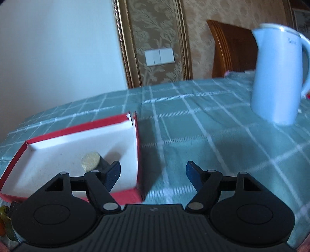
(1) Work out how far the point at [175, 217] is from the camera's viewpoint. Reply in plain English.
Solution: Its depth is about 0.050 m.
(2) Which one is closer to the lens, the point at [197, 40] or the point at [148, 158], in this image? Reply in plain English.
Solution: The closer one is the point at [148, 158].
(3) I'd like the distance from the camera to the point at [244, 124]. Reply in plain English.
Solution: It's 0.269 m away.
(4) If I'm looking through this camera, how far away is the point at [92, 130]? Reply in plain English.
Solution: The point at [92, 130] sits about 0.299 m away.
